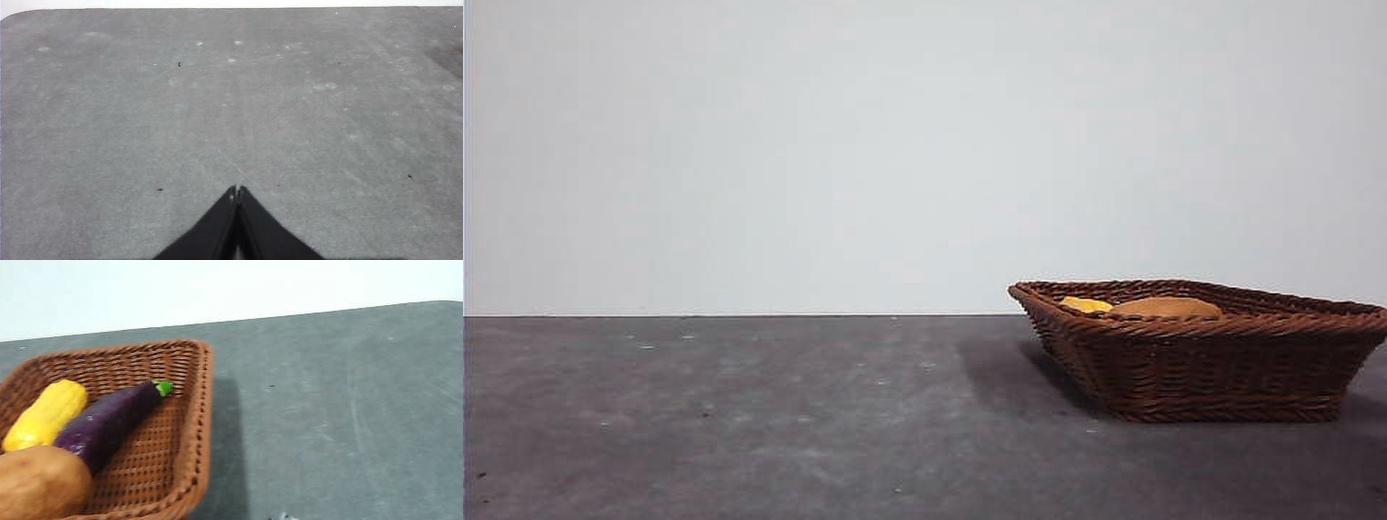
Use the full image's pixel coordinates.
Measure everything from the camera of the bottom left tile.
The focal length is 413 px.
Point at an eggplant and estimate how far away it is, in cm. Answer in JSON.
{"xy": [110, 422], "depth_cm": 33.8}
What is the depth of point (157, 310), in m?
0.69
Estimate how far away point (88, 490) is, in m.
0.28
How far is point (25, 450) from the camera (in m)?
0.27
